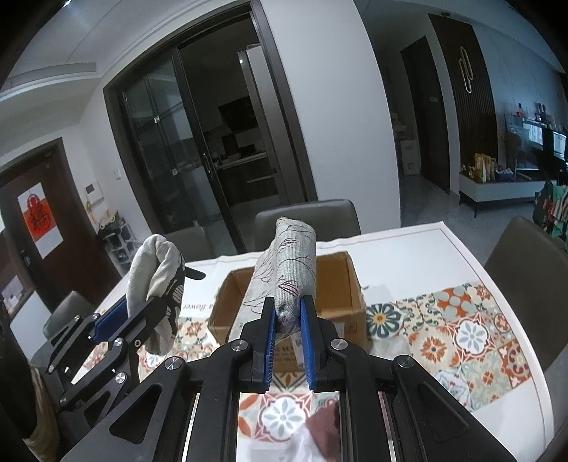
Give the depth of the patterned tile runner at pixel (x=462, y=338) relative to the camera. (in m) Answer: 0.285
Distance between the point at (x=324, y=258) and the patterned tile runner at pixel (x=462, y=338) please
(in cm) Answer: 31.9
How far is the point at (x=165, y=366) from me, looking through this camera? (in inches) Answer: 2.4
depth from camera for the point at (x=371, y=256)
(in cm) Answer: 57.9
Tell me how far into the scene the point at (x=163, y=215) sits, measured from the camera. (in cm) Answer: 183.7
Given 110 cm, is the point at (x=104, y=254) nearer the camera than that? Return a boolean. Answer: False
